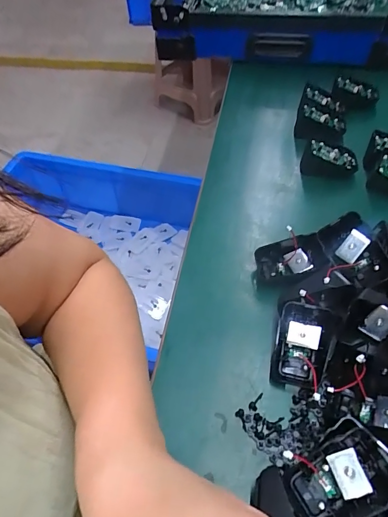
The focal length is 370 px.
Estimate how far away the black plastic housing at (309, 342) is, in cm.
32.9
